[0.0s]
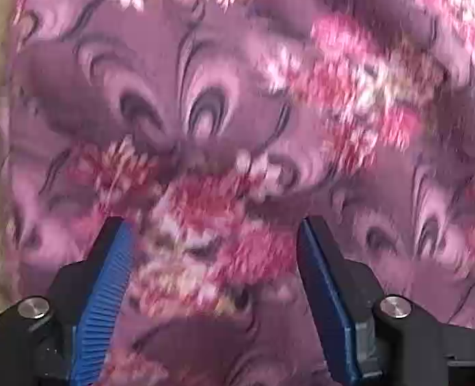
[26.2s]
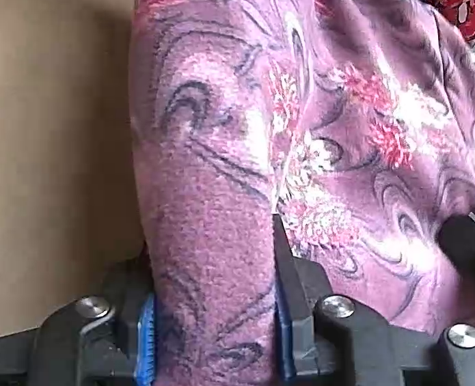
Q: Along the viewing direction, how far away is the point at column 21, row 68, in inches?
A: 7.4in.
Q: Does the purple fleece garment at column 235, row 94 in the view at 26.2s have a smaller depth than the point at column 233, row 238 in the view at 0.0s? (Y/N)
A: Y.
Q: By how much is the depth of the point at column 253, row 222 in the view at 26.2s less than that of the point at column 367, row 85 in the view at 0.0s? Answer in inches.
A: 2.4in.
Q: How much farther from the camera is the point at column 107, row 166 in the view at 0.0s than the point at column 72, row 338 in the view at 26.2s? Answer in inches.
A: 2.6in.
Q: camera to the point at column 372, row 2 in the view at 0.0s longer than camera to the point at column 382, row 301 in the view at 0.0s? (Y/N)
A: Y.
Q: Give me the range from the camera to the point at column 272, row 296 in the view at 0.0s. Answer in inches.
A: 5.8in.
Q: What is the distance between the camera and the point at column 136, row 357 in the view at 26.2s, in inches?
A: 2.9in.
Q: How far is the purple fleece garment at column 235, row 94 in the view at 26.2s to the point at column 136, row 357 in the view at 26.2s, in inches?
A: 2.6in.
